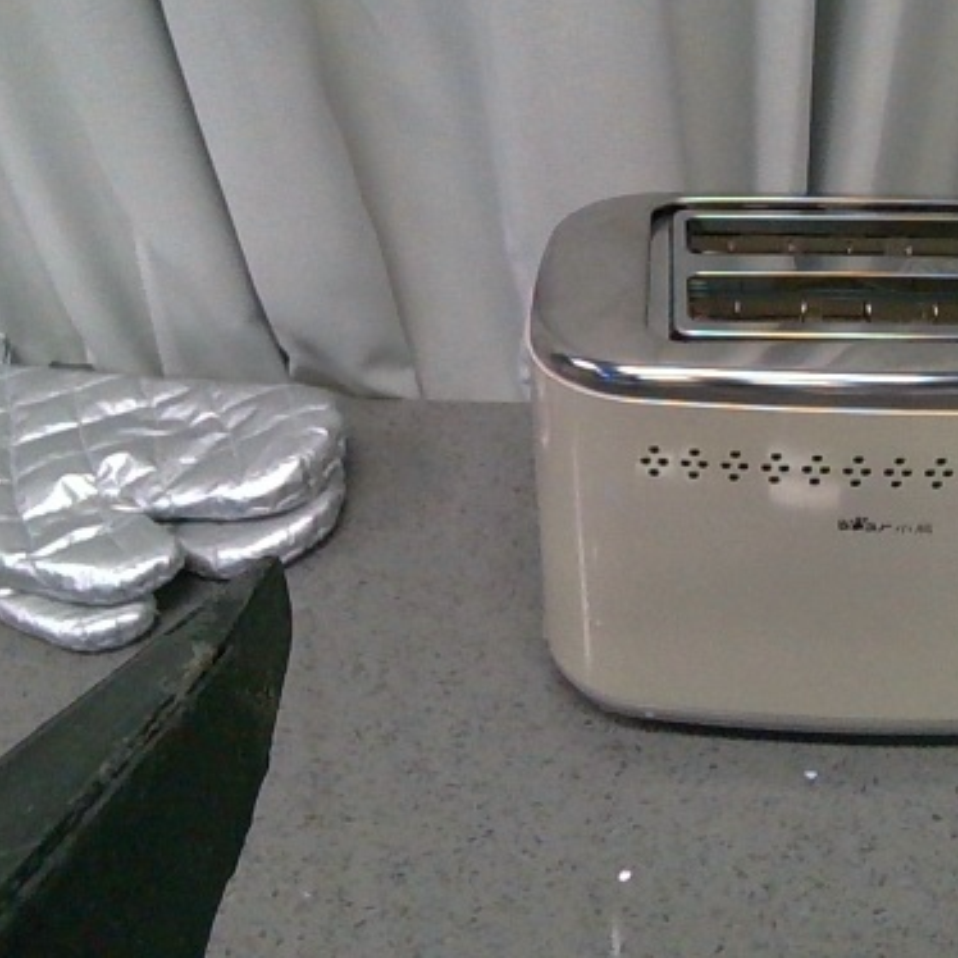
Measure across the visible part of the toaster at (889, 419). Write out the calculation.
Actual size: about 21.3 cm
Edge pixels: (885, 732), (893, 201)
Apparent size = sqrt((893 - 885)^2 + (732 - 201)^2) = 531 px
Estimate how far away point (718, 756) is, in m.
0.407
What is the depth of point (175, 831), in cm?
7.8
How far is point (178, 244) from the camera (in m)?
0.576
